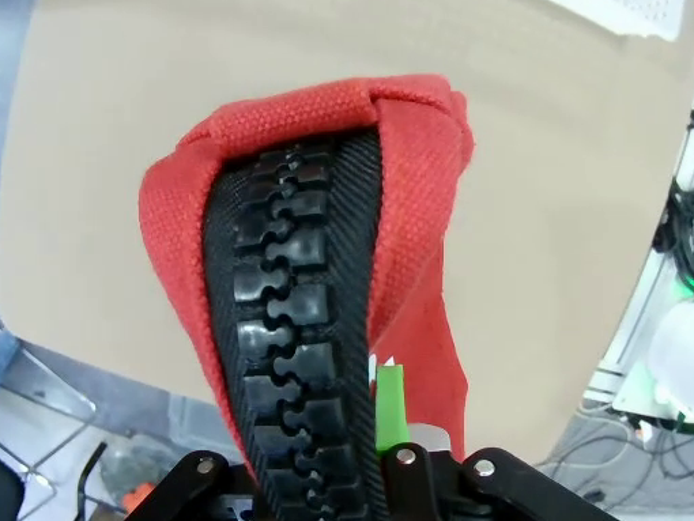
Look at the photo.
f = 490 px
| the spot at pixel (x=466, y=249)/the spot at pixel (x=49, y=358) closer to camera | the spot at pixel (x=466, y=249) |
| the spot at pixel (x=463, y=259) distance from lens | 408 mm |
| nearer of the spot at pixel (x=161, y=76) and the spot at pixel (x=407, y=157) | the spot at pixel (x=407, y=157) |
| lens-to-spot at pixel (x=112, y=98) distance | 360 mm |
| the spot at pixel (x=637, y=74) z distance from camera | 362 mm |
| 3D dist the spot at pixel (x=463, y=259) to the spot at pixel (x=161, y=76) | 290 mm |
